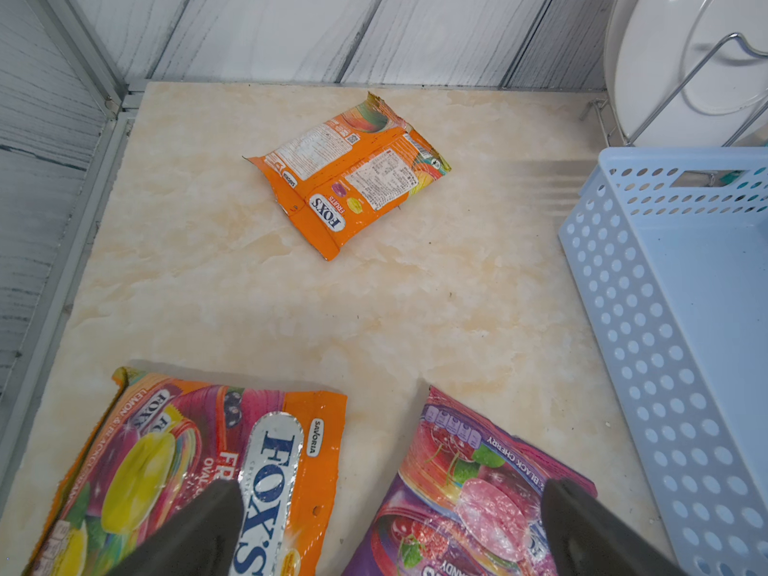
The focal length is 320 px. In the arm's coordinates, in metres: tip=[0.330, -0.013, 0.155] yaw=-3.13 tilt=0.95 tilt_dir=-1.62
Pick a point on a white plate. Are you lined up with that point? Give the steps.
White plate: pixel (660, 53)
Where the gripper would land, going straight down: (364, 484)
Error right in the picture ≈ 0.237 m
Error up in the picture ≈ 0.301 m
Picture right, in the arm's axes = (cos(yaw), sin(yaw)) = (cos(-3.13), sin(-3.13)) = (-1.000, -0.012)
Picture up, in the arm's axes = (-sin(yaw), cos(yaw)) = (0.012, -1.000)
Move = error right * picture right + error up * picture up = 0.237 * (-1.000, -0.012) + 0.301 * (0.012, -1.000) = (-0.233, -0.304) m
Target = tip + move = (0.330, -0.013) + (-0.233, -0.304) = (0.097, -0.317) m
Distance to move = sqrt((-0.233)^2 + (-0.304)^2) = 0.383 m
Lined up (within 0.02 m)? 0.383 >= 0.02, so no
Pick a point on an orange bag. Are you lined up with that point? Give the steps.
Orange bag: pixel (350, 171)
Where the gripper would land, going straight down: (364, 484)
Error right in the picture ≈ -0.021 m
Error up in the picture ≈ 0.250 m
Picture right, in the arm's axes = (cos(yaw), sin(yaw)) = (cos(-3.13), sin(-3.13)) = (-1.000, -0.012)
Picture up, in the arm's axes = (-sin(yaw), cos(yaw)) = (0.012, -1.000)
Move = error right * picture right + error up * picture up = -0.021 * (-1.000, -0.012) + 0.250 * (0.012, -1.000) = (0.024, -0.250) m
Target = tip + move = (0.330, -0.013) + (0.024, -0.250) = (0.354, -0.263) m
Distance to move = sqrt(0.024^2 + (-0.250)^2) = 0.251 m
Lined up (within 0.02 m)? 0.251 >= 0.02, so no
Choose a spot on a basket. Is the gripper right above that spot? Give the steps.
Basket: pixel (695, 233)
Where the gripper would land, going straight down: (364, 484)
Error right in the picture ≈ 0.336 m
Error up in the picture ≈ 0.216 m
Picture right, in the arm's axes = (cos(yaw), sin(yaw)) = (cos(-3.13), sin(-3.13)) = (-1.000, -0.012)
Picture up, in the arm's axes = (-sin(yaw), cos(yaw)) = (0.012, -1.000)
Move = error right * picture right + error up * picture up = 0.336 * (-1.000, -0.012) + 0.216 * (0.012, -1.000) = (-0.333, -0.220) m
Target = tip + move = (0.330, -0.013) + (-0.333, -0.220) = (-0.003, -0.233) m
Distance to move = sqrt((-0.333)^2 + (-0.220)^2) = 0.399 m
Lined up (within 0.02 m)? 0.399 >= 0.02, so no
